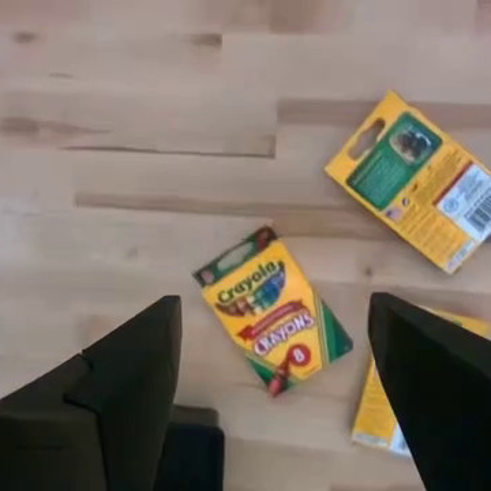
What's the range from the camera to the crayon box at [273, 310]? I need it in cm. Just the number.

33.0

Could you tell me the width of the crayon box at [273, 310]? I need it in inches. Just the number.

2.9

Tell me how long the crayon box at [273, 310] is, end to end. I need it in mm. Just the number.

111

